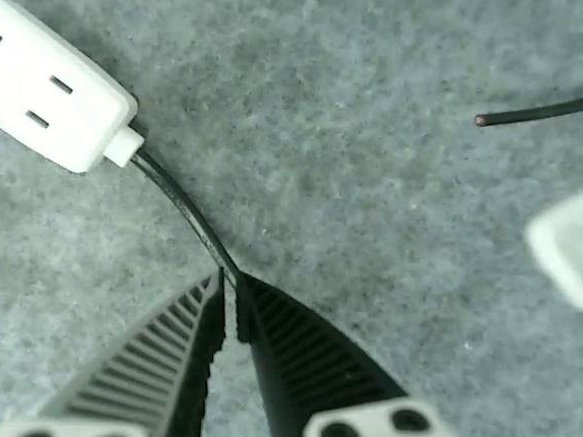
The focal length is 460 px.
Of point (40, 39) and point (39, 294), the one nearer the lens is point (40, 39).
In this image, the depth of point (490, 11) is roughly 12.3 cm.
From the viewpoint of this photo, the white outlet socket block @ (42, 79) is 11.9 cm away.
